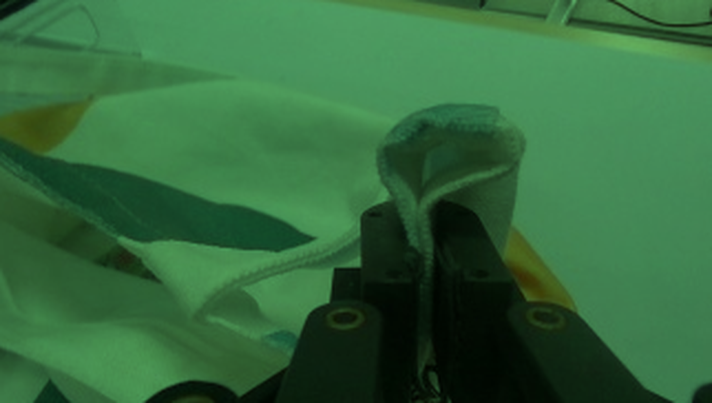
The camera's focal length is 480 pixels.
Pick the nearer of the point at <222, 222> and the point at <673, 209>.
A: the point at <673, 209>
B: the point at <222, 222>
B: the point at <222, 222>
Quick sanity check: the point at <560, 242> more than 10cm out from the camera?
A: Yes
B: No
A: Yes
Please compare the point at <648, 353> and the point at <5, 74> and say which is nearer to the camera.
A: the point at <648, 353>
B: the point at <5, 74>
A: the point at <648, 353>
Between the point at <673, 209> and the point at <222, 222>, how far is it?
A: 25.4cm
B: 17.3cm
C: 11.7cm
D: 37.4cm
A: 25.4cm
